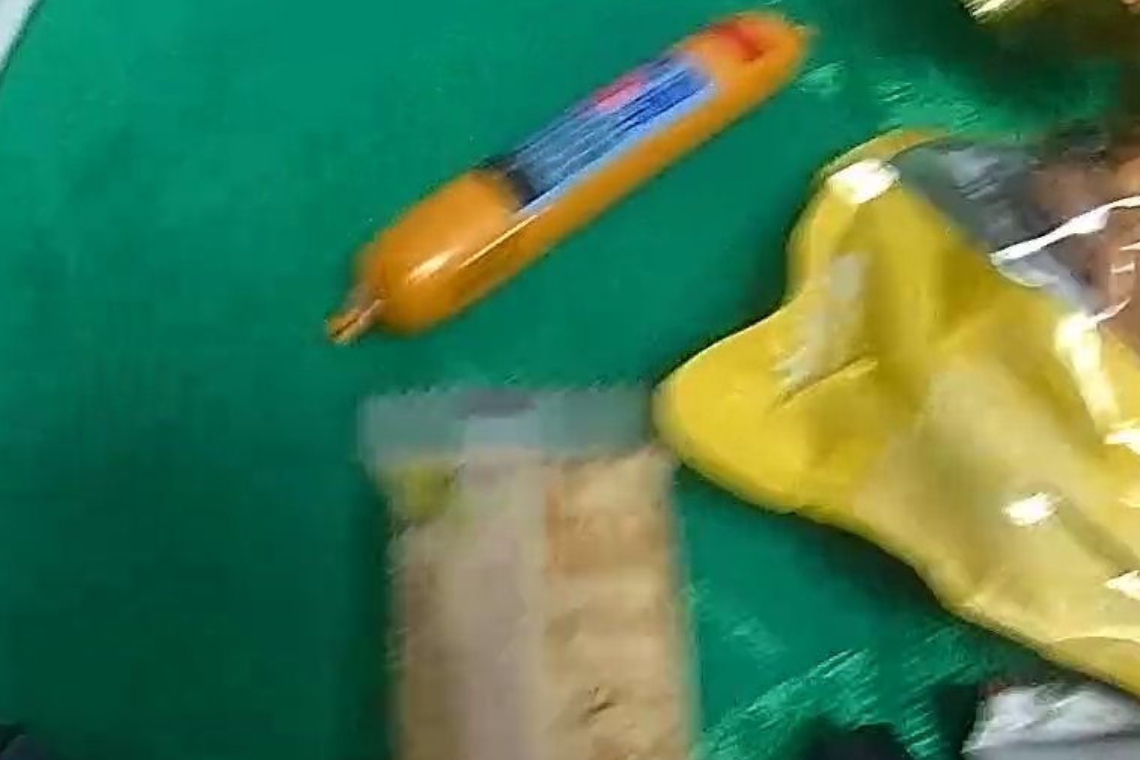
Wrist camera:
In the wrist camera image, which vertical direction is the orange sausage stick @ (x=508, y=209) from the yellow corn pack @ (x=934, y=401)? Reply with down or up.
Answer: up
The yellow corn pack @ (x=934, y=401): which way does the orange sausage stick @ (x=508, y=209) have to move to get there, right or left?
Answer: right
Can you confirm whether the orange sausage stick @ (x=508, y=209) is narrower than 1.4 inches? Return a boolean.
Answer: true
